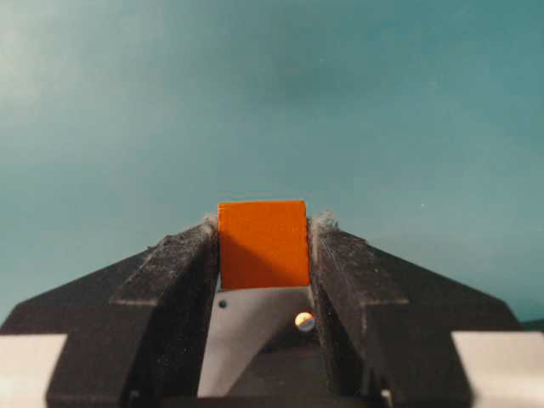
Question: Tell me the distance between the point at column 83, row 146 and the block at pixel column 262, row 243.
Answer: Estimated: 22.0 centimetres.

Question: For the point at column 166, row 65 and the block at pixel column 262, row 243, whose distance to the camera is larger?
Answer: The point at column 166, row 65 is further.

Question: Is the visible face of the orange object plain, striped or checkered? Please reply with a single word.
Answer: Plain

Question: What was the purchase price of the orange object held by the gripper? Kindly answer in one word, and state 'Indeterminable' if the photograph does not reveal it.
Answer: Indeterminable

Question: Estimate the distance from the camera to the point at column 65, row 169.
Answer: Its depth is about 33.9 centimetres.

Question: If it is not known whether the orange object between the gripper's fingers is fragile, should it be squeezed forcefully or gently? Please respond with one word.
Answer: Gently

Question: the point at column 421, row 274 further than 6 centimetres from cam
Answer: yes

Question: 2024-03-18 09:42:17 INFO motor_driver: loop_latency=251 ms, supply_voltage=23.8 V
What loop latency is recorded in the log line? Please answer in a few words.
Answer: It is 251 ms.

